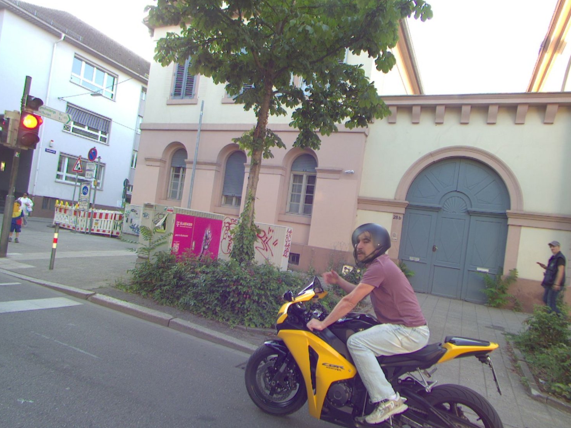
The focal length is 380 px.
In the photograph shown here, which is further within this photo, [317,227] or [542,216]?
[317,227]

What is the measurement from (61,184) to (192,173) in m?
14.4

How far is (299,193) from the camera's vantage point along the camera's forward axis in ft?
43.5

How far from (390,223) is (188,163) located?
7.70m

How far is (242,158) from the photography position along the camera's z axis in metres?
13.9

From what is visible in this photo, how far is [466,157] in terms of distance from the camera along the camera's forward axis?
10846 mm

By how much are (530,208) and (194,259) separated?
28.3 ft

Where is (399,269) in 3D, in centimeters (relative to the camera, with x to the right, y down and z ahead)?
(85, 40, 283)

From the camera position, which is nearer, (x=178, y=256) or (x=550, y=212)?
(x=178, y=256)

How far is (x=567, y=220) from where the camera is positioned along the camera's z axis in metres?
9.48

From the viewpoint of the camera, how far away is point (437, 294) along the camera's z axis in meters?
10.9

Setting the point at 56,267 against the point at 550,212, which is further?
the point at 550,212

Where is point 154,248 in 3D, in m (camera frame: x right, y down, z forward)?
(-2.26, 0.57, 6.54)

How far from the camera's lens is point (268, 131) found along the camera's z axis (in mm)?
6768

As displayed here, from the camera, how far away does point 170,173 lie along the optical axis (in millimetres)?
15302

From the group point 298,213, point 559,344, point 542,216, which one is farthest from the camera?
point 298,213

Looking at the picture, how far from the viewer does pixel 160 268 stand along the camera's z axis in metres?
6.63

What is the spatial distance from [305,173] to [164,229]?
6311 mm

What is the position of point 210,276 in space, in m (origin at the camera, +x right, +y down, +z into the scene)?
(-1.18, 0.94, 5.95)

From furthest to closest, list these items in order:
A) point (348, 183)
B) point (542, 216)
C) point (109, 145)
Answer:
point (109, 145) > point (348, 183) > point (542, 216)

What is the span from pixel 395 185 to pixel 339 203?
176 centimetres

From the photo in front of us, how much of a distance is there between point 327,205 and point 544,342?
22.3 feet

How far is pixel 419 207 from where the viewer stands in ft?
36.9
